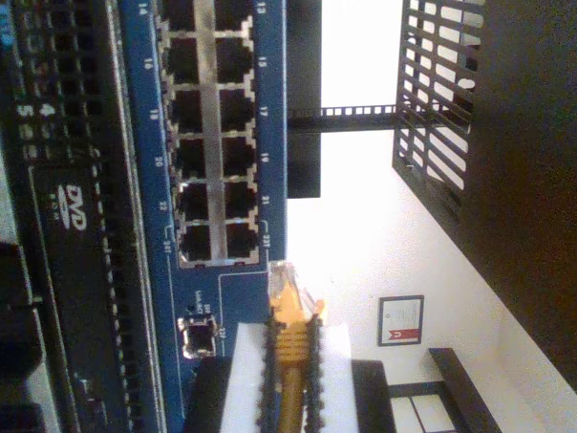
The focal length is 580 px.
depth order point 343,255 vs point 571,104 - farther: point 343,255
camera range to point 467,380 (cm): 336.6
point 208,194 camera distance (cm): 17.8
